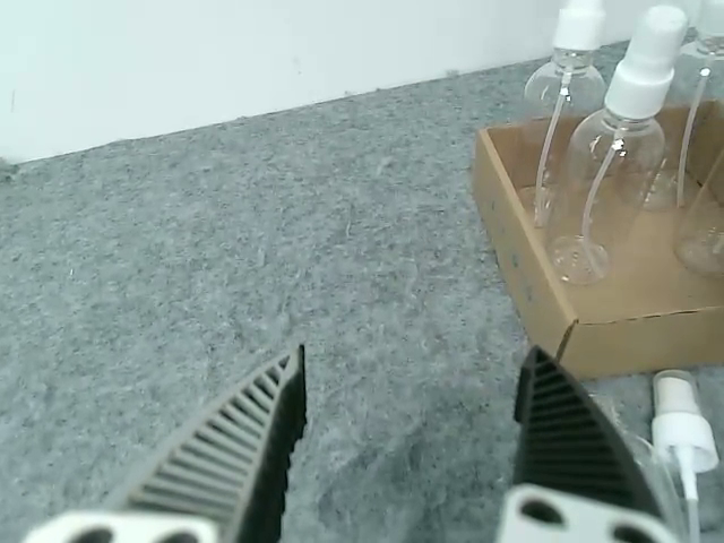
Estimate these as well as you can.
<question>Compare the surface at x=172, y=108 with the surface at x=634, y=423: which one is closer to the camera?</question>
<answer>the surface at x=634, y=423</answer>
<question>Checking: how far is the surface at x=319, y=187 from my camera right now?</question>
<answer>330 millimeters</answer>
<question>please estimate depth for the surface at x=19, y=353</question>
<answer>268 millimeters</answer>
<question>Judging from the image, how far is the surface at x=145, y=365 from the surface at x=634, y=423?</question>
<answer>228 millimeters</answer>
